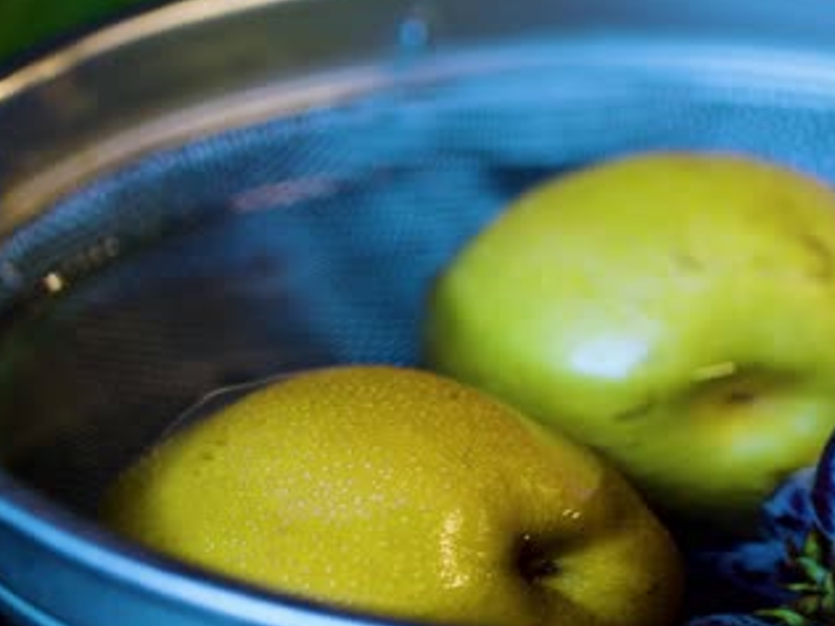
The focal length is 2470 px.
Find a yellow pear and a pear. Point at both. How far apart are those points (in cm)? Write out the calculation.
Yellow pear: at (405, 511), depth ≈ 29.9 cm
Pear: at (688, 318), depth ≈ 35.3 cm
Offset across the image ≈ 4.5 cm
Depth offset = 35.3 − 29.9 = 5.4 cm
Total distance = √(offset across the image² + depth offset²) = √(4.5² + 5.4²) = 7.0 cm
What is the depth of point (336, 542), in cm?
29.5
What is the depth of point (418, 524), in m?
0.30
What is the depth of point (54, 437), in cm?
35.4
